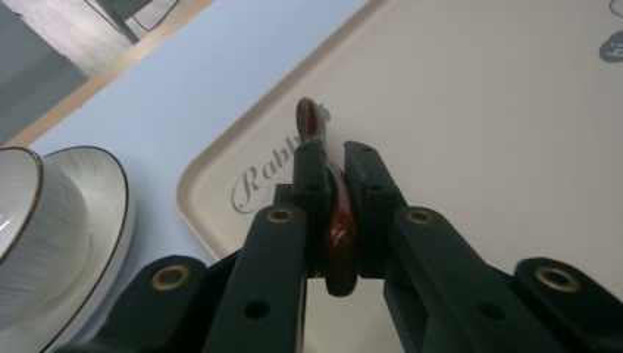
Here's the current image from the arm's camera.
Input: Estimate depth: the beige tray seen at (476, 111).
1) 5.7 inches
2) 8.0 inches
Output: 2
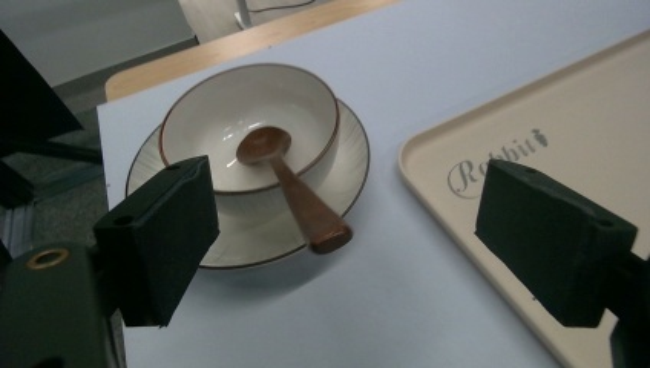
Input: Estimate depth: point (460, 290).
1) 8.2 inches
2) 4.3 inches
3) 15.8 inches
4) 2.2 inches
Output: 1
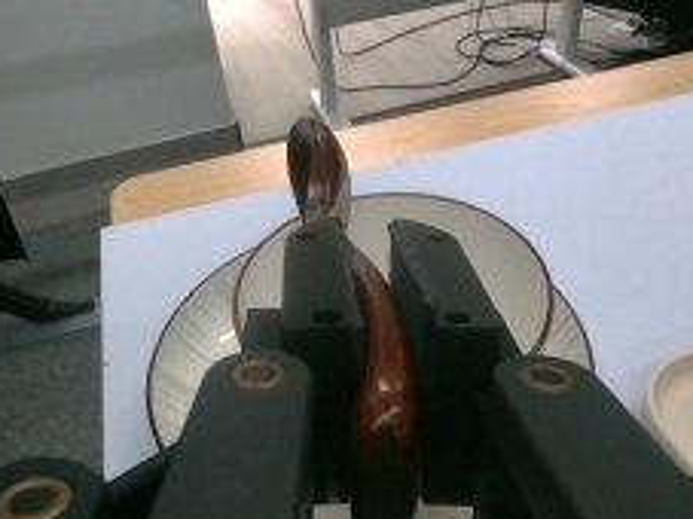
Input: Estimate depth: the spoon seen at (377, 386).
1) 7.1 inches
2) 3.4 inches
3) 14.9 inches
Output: 2
